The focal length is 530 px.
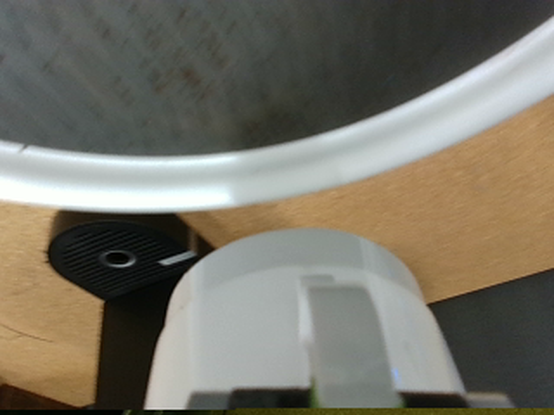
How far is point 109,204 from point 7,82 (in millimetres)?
45

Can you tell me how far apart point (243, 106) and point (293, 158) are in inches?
0.95

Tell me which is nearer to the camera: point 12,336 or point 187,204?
point 187,204

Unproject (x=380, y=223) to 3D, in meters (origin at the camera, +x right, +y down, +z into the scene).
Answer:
(0.093, 0.017, 0.525)

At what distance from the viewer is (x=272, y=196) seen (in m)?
0.170

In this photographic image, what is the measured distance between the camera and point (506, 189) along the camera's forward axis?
50.1 cm

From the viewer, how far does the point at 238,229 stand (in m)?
0.507

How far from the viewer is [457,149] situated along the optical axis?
1.472 feet

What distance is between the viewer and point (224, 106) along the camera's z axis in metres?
0.156

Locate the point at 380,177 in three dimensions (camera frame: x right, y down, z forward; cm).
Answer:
(8.3, -2.6, 46.7)

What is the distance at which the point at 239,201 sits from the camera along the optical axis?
17.0cm

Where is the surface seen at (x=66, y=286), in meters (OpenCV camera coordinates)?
(-0.228, 0.083, 0.555)

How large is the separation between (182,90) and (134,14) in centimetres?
2.5

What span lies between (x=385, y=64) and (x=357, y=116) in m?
0.019

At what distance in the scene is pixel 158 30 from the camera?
13.5 centimetres

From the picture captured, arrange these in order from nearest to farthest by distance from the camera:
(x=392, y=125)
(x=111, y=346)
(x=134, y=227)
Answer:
(x=392, y=125) → (x=134, y=227) → (x=111, y=346)

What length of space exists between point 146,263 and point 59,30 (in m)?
0.370

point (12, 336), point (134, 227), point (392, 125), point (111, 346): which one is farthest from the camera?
point (12, 336)

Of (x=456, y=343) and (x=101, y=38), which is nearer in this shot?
(x=101, y=38)

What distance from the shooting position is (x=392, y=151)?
0.162 metres

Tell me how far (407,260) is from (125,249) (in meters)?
0.302

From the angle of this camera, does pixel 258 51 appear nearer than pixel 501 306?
Yes

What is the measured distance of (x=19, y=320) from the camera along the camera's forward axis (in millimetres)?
602
